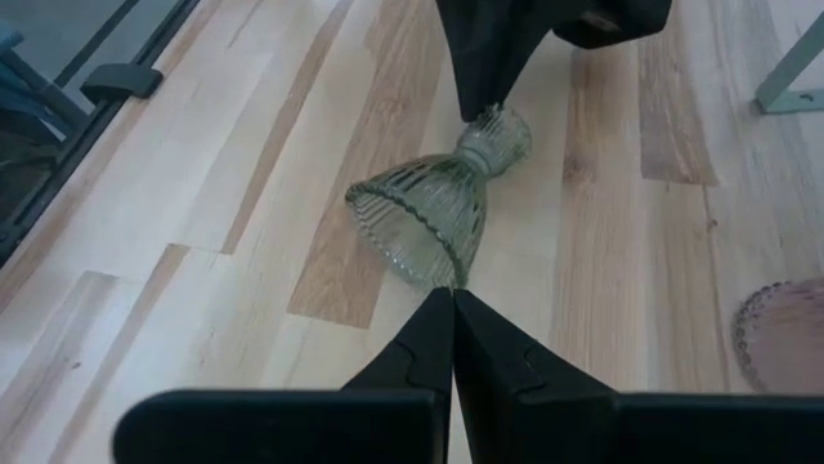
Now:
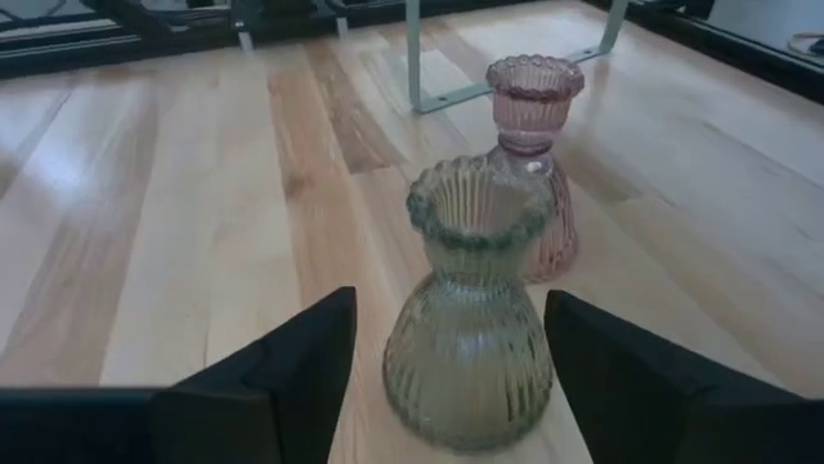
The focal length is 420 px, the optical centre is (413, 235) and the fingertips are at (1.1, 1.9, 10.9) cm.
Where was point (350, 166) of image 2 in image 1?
[646, 166]
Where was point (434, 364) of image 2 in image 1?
out of view
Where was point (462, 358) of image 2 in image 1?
out of view
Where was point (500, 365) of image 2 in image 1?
out of view
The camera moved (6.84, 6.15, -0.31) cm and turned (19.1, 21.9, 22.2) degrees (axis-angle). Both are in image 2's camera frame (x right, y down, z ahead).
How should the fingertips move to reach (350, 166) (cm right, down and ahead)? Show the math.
Match in image 1: (646, 166)
Lens distortion: small
Corrected for the turn = (646, 166) rotated by (-19.1, -21.9, -22.2) degrees = (454, 262)
Disparity in x = 454 − 350 = 104 px
Pixels from centre = 454 − 413 = 41 px
Depth = (focal length × move right − pixels from centre × move ahead) ÷ disparity = (420 × 6.84 − 41 × (-0.31)) ÷ 104 = (2872.8 − (-12.71)) ÷ 104 = 2885.51 ÷ 104 = 27.7 cm
Right of the camera = (x − centre x) × depth ÷ focal length = (350 − 413) × 27.7 ÷ 420 = -4.2 cm
Down from the camera = (y − centre y) × depth ÷ focal length = (166 − 235) × 27.7 ÷ 420 = -4.6 cm
From the fingertips = (right, down, depth) − fingertips = (-4.2, -4.6, 27.7) − (1.1, 1.9, 10.9) = (-5.3, -6.5, 16.8) cm
Would the fingertips close on that exact spot? no
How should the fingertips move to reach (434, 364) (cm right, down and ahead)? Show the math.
Match in image 1: out of view, so can't triangulate
Depth by eye ≈ 13.9 cm
Right of the camera = (x − centre x) × depth ÷ focal length = (434 − 413) × 13.9 ÷ 420 = 0.7 cm
Down from the camera = (y − centre y) × depth ÷ focal length = (364 − 235) × 13.9 ÷ 420 = 4.3 cm
From the fingertips = (right, down, depth) − fingertips = (0.7, 4.3, 13.9) − (1.1, 1.9, 10.9) = (-0.4, 2.4, 3.0) cm
Would the fingertips close on that exact spot? no
